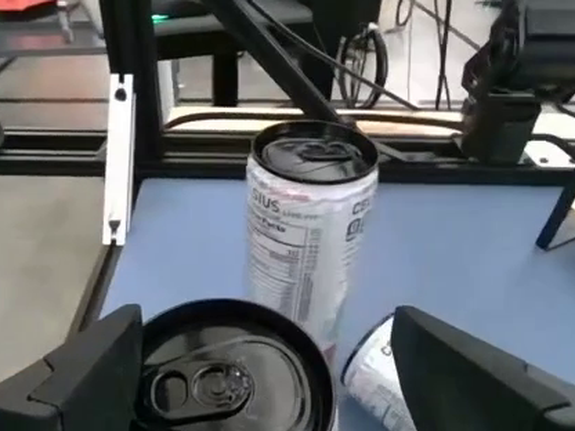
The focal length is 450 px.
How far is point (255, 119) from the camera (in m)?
0.52
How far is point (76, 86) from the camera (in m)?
2.84
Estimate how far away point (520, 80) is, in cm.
39.3
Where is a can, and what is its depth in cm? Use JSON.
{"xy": [313, 170], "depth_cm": 18.0}
